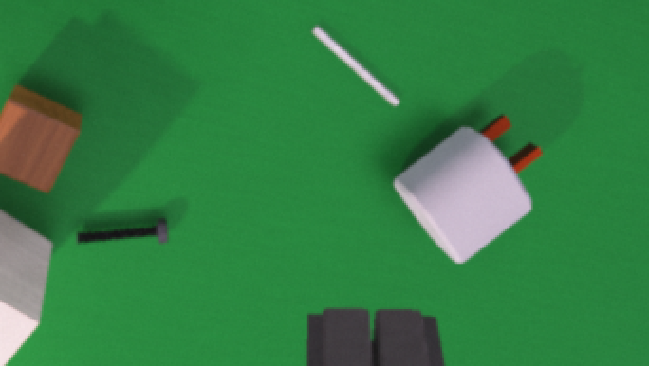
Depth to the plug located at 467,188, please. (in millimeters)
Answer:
323
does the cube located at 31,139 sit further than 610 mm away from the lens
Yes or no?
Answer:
no
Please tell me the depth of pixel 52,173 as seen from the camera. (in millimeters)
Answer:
288
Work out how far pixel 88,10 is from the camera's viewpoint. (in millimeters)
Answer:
298
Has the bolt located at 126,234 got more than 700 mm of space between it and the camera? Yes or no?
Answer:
no
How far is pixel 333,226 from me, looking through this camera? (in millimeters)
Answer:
358
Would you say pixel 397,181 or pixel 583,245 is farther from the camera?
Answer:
pixel 583,245
